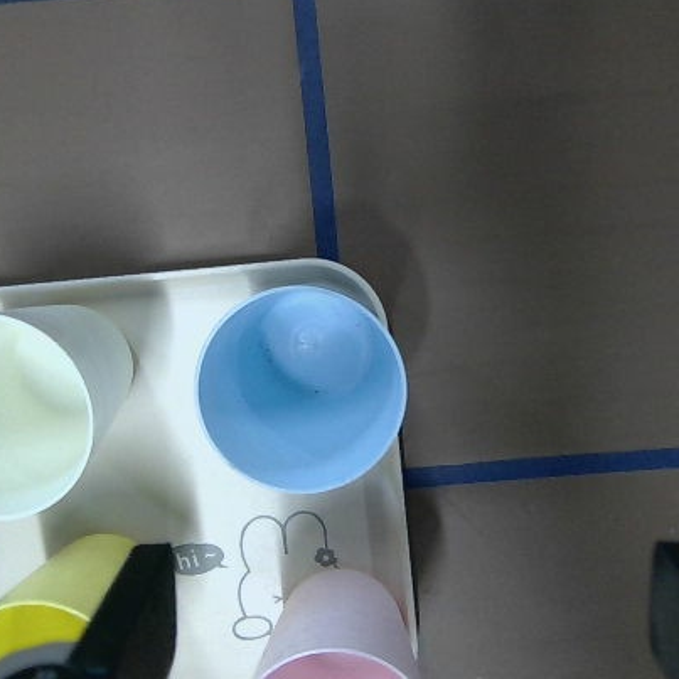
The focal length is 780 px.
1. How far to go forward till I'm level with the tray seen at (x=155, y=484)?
~207 millimeters
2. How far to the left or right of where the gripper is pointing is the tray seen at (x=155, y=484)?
Left by 112 millimeters
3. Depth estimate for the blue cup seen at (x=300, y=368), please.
~366 millimeters
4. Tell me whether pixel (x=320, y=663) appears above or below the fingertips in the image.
Below
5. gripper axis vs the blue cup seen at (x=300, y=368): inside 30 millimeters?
No
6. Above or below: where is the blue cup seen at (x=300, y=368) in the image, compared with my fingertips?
Above
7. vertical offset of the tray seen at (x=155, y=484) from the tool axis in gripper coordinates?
Down by 65 millimeters
